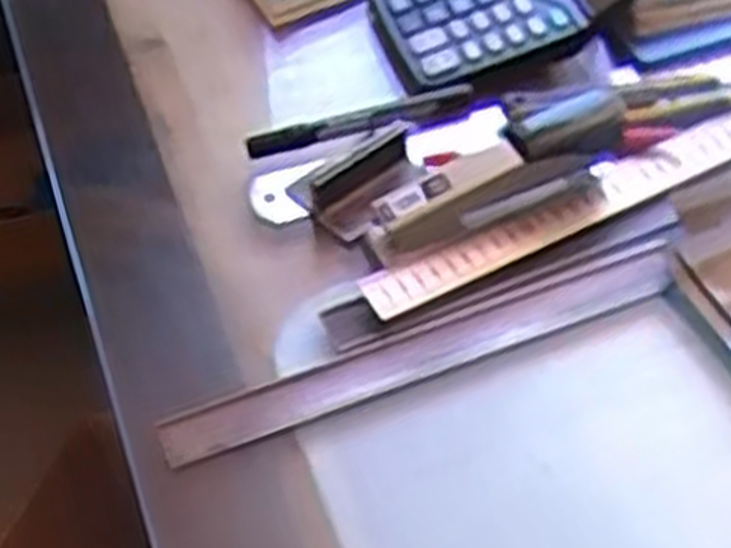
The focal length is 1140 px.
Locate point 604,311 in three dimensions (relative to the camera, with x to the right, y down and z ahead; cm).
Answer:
(12.8, 2.1, 63.4)

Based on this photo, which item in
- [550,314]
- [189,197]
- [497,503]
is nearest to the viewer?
[497,503]

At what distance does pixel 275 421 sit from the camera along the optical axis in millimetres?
585

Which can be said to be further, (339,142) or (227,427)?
(339,142)

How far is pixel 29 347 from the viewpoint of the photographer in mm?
1561

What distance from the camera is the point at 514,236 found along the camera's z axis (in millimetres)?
659

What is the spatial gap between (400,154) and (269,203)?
8.6 cm

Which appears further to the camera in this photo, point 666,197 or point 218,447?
point 666,197

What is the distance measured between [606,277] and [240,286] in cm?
20.5

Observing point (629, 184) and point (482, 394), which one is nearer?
point (482, 394)

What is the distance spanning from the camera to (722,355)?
0.62 m

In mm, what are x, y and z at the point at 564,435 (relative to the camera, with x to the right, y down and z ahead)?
(99, 82, 583)

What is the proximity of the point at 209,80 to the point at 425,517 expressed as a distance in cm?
39.8

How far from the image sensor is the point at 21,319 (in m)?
1.57

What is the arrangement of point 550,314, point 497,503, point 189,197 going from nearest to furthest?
point 497,503 < point 550,314 < point 189,197

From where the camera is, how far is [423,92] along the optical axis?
0.75 m

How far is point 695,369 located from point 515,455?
0.11 m

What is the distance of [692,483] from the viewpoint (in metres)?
0.57

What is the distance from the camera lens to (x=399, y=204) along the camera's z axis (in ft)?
2.09

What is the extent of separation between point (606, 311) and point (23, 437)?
1.05 meters

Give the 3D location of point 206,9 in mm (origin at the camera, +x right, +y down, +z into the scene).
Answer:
(-120, -196, 864)

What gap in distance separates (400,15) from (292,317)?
265 mm

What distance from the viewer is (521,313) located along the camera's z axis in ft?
2.07
